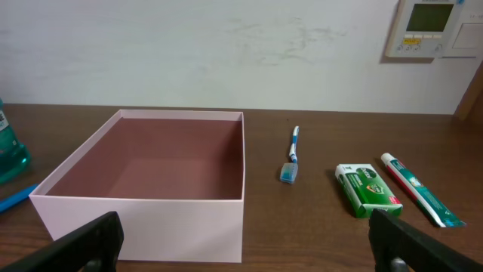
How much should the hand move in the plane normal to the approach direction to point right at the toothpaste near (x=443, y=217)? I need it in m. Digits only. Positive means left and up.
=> (-0.259, -0.153)
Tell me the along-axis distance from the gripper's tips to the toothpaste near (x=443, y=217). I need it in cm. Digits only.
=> 16.7
